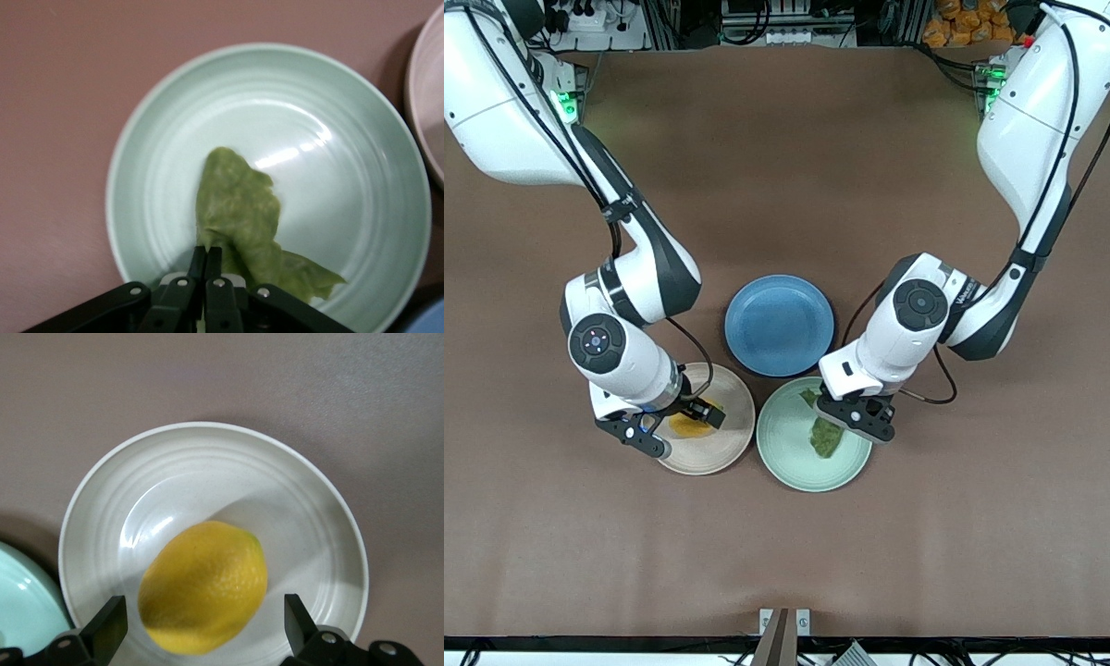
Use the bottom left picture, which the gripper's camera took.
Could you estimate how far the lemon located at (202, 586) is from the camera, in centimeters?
12.5 centimeters or so.
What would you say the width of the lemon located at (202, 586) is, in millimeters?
73 millimeters or so.
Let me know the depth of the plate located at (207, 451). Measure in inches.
Roughly 6.5 inches.
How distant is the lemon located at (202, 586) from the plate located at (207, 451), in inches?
Around 3.2 inches, point to point.
